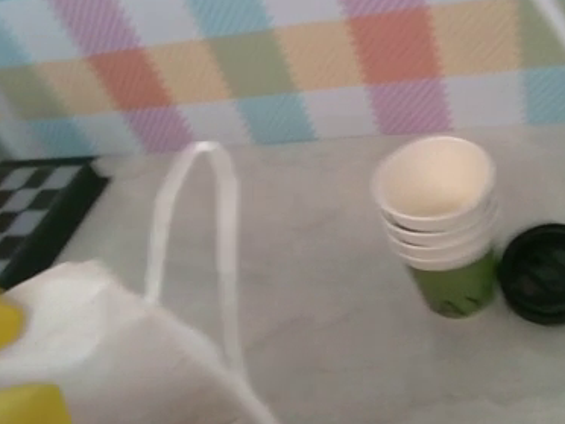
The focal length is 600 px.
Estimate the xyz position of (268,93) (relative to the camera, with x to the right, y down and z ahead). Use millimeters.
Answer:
(-16, -146, 736)

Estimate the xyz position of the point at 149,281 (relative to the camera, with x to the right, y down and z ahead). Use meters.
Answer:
(-0.144, 0.076, 0.684)

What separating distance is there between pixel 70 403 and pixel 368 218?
1.240 feet

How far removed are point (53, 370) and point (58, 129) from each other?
633 mm

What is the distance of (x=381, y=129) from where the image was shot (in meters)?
0.726

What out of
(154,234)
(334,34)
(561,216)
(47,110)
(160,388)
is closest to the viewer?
(160,388)

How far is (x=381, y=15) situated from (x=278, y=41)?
0.126 m

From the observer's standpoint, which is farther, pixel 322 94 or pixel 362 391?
pixel 322 94

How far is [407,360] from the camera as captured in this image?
0.514m

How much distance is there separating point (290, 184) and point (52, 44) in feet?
1.155

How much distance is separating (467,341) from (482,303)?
0.036 metres

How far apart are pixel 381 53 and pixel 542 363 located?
0.363m

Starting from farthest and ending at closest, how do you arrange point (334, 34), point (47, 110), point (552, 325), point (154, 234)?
point (47, 110) → point (154, 234) → point (334, 34) → point (552, 325)

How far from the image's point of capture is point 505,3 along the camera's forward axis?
1.845 ft

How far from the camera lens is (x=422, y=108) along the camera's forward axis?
68.5 centimetres

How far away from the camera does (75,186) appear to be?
2.692 feet

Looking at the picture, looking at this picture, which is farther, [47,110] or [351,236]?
[47,110]

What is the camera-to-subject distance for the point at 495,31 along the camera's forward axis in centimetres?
58.6

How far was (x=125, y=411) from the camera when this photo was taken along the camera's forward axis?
375 mm

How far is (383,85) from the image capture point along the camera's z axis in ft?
2.222

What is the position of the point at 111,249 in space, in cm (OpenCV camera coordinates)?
(-20.5, 4.5, 75.9)

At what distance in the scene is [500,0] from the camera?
561 mm

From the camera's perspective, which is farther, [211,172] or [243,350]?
[211,172]
